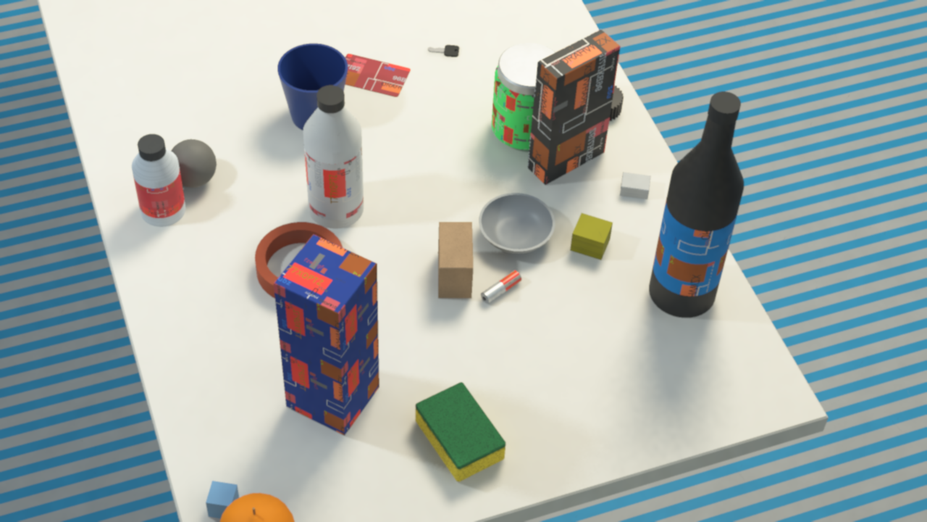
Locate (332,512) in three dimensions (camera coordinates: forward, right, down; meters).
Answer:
(1.565, -0.131, 0.252)

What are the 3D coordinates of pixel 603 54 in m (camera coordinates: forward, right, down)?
(1.739, 0.157, -0.230)

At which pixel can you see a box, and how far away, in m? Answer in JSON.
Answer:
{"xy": [329, 333], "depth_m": 1.490}

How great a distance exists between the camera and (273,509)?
4.890 ft

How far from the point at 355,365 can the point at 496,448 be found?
166 mm

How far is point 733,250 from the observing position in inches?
114.51

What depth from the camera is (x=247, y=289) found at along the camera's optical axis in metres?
1.738

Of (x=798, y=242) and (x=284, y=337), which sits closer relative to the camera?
(x=284, y=337)

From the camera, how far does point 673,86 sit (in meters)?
3.176

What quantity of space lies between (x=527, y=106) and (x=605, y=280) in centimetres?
22.8

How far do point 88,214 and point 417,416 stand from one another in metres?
1.471

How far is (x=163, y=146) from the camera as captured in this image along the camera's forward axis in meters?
1.719

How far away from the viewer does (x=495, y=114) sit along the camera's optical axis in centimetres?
186.7

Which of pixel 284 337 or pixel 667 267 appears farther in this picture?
pixel 667 267

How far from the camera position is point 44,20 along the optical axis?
2001mm

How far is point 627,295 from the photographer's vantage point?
1.750 metres

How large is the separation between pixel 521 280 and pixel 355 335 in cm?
29.5

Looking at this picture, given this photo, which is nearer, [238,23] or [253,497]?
[253,497]

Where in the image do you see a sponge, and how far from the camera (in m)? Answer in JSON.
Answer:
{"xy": [460, 431], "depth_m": 1.592}
